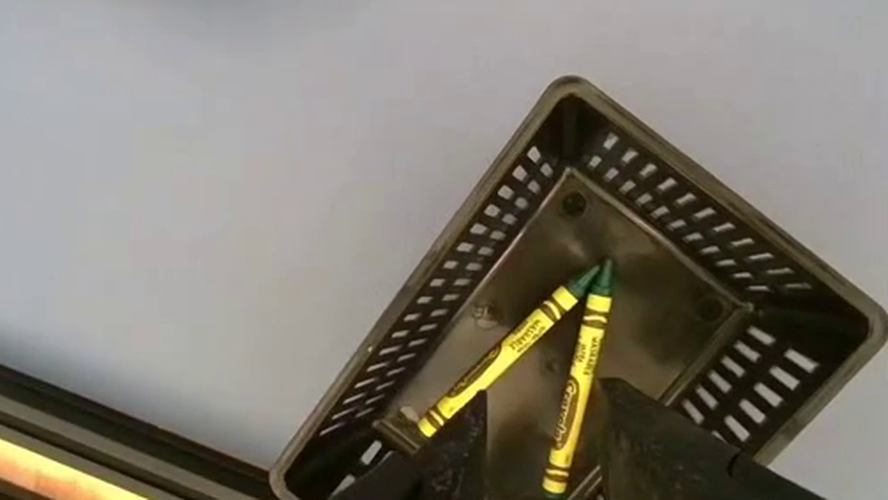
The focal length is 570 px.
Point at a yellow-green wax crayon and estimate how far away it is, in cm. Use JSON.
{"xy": [565, 295], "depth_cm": 21.4}
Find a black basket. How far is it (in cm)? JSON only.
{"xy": [749, 331], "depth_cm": 20.4}
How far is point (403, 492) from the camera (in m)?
0.06
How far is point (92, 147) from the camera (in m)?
0.24
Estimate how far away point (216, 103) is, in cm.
22.7
